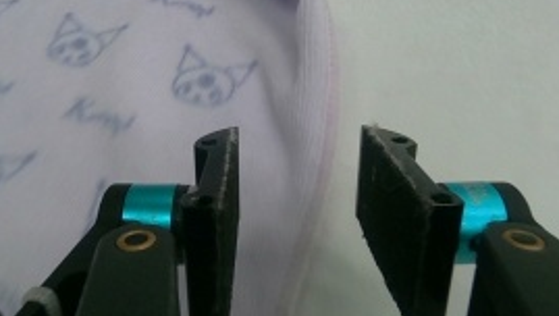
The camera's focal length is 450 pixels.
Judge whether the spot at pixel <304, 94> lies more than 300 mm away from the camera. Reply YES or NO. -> NO
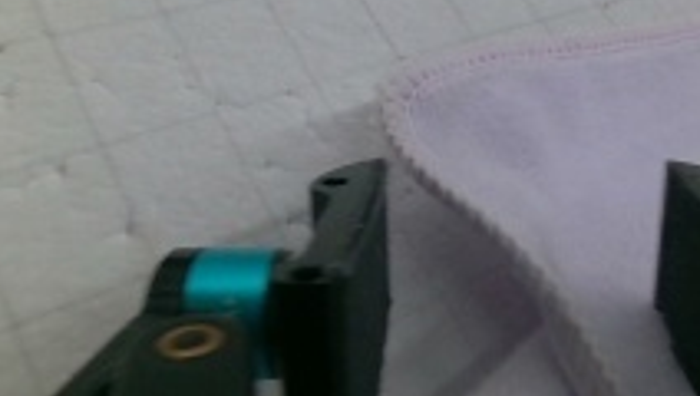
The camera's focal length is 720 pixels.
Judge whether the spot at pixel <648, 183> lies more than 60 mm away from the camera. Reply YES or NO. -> YES
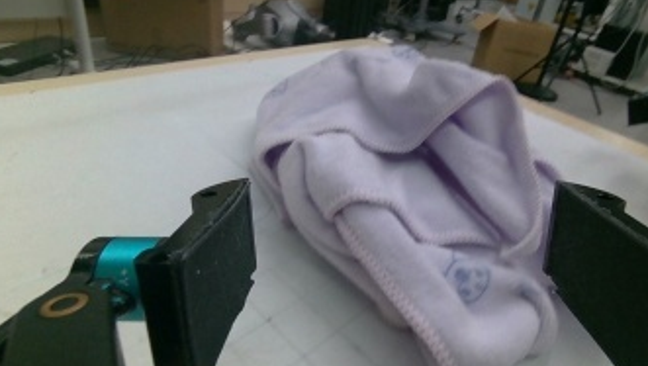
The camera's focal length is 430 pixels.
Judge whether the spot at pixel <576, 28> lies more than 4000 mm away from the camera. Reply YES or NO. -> NO
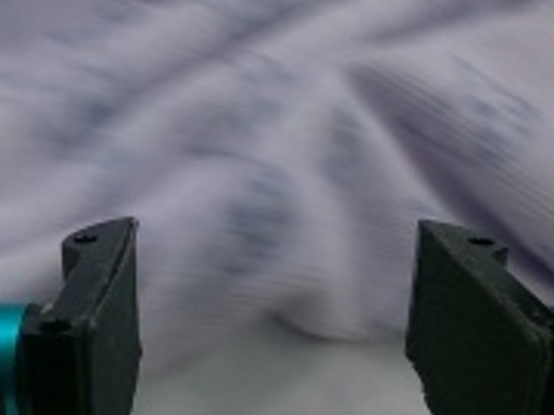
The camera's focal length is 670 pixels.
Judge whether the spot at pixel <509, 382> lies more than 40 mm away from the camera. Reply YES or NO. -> YES
